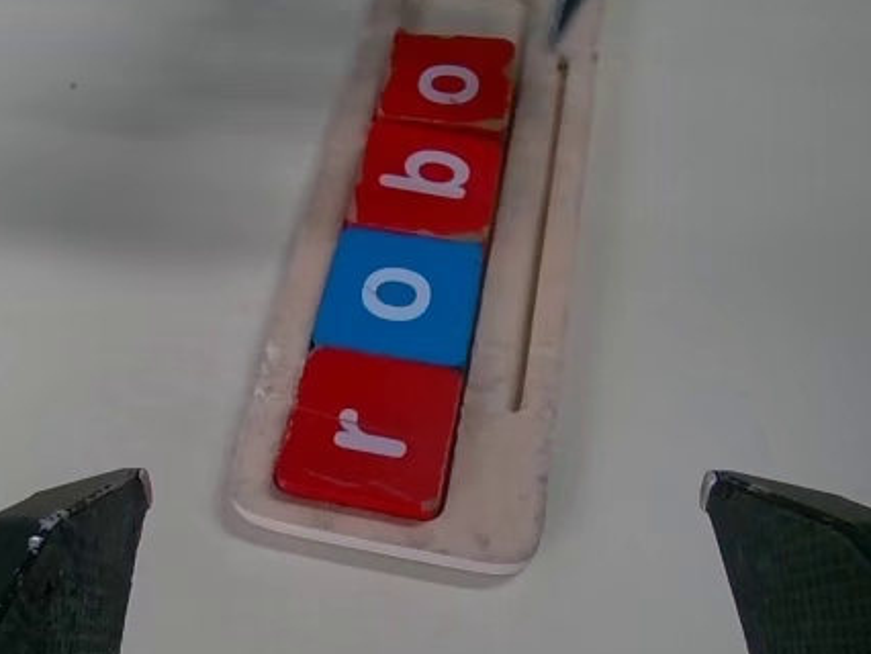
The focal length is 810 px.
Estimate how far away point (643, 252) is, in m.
0.178
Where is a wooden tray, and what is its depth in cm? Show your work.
Location: (546, 383)
Edges: (297, 238), (568, 291)
Span in pixels = √((568 - 297)² + (291 - 238)²) = 276 px
Real span ≈ 5.9 cm
Depth = focal length · real span / span in pixels = 810 · 5.9 / 276 = 17.3 cm
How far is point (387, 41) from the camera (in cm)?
20.1
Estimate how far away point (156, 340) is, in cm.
16.7
